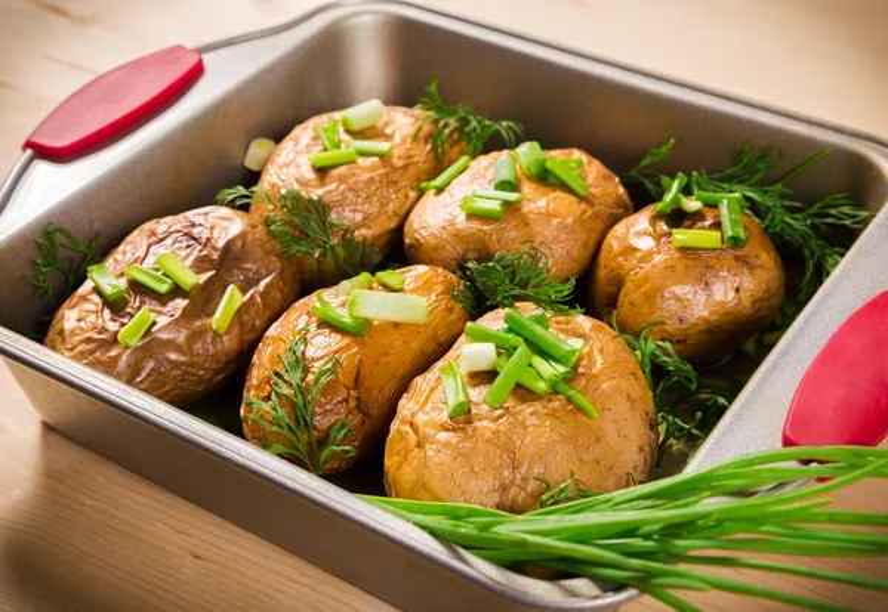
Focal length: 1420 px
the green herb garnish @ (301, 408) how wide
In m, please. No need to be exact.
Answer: 0.03 m
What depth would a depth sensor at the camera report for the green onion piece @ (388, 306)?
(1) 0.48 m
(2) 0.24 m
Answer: 1
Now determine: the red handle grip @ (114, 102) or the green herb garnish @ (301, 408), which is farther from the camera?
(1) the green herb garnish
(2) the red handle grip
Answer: 2
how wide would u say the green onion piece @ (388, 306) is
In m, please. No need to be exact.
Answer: 0.01 m
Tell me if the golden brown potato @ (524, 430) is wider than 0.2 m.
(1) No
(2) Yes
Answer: 1
